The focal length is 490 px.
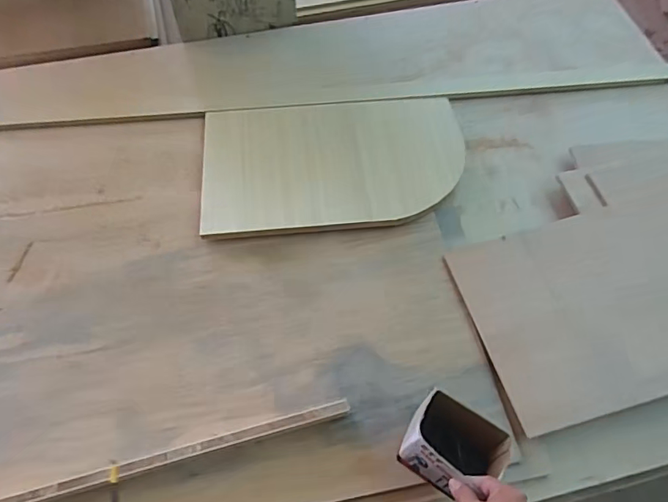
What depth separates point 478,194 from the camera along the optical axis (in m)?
1.089

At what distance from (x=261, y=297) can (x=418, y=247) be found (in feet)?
1.045

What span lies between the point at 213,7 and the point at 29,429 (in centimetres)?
100.7

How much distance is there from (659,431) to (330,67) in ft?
3.599

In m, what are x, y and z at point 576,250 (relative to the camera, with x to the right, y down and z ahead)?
(0.474, -0.001, 0.965)

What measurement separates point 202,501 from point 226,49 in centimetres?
105.2

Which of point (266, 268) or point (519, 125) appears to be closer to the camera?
point (266, 268)

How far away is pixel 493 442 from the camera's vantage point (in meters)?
0.708

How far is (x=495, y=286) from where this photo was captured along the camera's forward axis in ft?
3.089

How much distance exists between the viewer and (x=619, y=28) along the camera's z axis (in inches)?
48.09

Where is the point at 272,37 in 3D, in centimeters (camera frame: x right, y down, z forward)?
(-16.3, -56.7, 130.2)

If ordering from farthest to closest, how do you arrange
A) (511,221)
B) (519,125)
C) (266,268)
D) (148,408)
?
(519,125) > (511,221) > (266,268) > (148,408)

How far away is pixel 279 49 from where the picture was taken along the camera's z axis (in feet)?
4.299

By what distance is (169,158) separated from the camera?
1.078 metres

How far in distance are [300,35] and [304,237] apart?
25.25 inches

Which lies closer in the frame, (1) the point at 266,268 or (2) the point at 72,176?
(1) the point at 266,268

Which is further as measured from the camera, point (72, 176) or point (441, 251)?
point (72, 176)

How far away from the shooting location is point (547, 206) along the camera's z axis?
3.443 feet

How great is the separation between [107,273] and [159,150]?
0.309m

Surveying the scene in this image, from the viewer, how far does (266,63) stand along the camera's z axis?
130.4 cm

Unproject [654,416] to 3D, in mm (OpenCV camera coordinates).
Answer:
(553, 286, 852)

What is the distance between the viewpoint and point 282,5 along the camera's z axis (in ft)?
4.079

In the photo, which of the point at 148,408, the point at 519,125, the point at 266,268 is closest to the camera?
the point at 148,408
